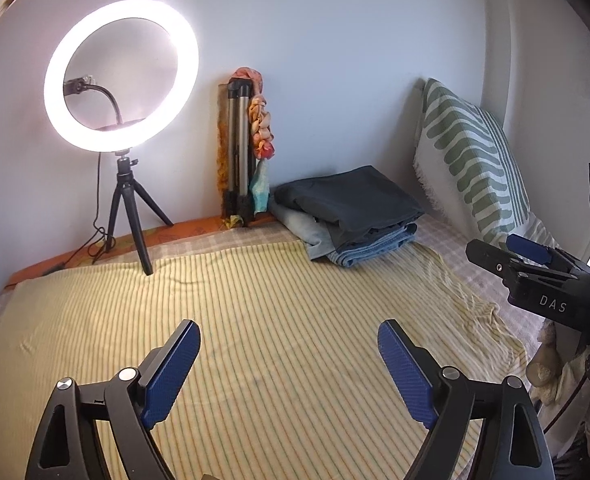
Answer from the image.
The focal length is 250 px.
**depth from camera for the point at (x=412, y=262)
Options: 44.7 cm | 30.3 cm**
44.7 cm

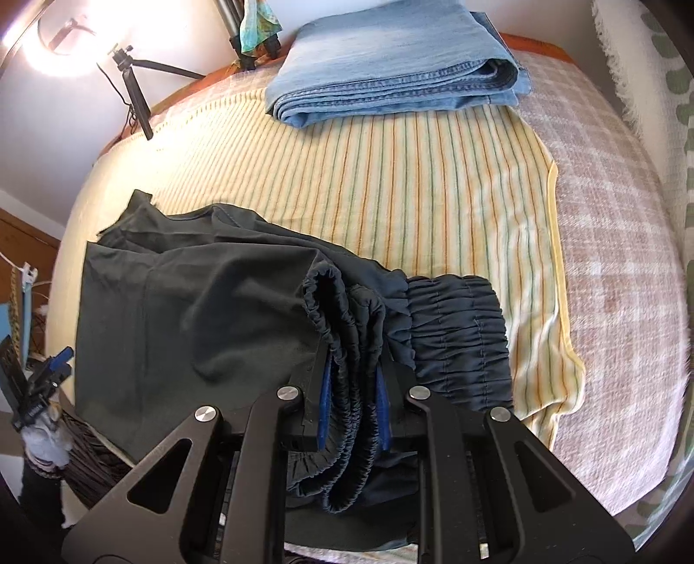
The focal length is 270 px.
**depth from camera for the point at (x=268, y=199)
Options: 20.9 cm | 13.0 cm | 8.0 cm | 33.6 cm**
20.9 cm

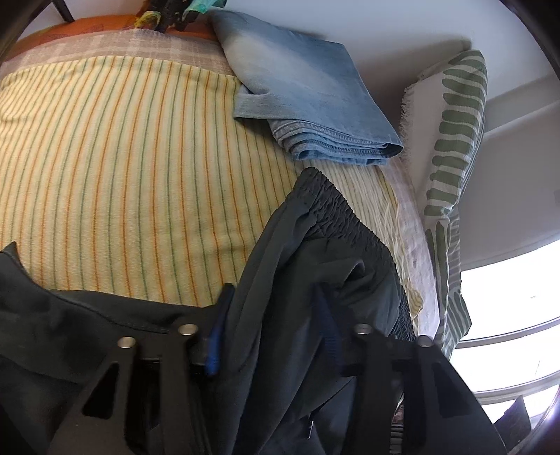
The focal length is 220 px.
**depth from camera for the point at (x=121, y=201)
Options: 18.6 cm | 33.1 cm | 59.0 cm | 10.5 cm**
10.5 cm

